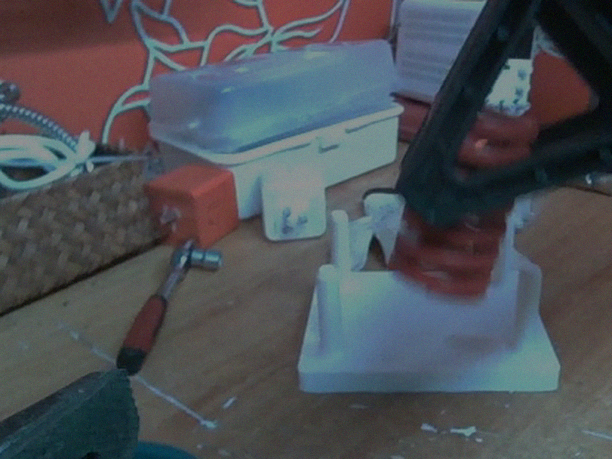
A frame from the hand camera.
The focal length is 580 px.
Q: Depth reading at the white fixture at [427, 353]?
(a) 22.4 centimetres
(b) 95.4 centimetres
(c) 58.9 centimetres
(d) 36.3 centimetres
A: (d)
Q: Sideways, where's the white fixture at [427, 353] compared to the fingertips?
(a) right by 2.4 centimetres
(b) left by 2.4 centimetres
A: (a)
